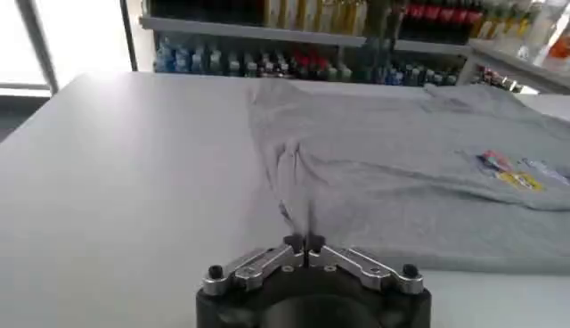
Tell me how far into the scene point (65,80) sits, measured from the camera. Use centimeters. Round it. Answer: Depth: 168 cm.
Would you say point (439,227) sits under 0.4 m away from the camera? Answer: Yep
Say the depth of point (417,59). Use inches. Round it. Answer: 60 in, roughly.
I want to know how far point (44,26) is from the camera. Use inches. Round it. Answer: Its depth is about 60 in.
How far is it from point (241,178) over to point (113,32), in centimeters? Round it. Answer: Best guess: 174 cm.
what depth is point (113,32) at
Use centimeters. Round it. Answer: It's roughly 158 cm from the lens.
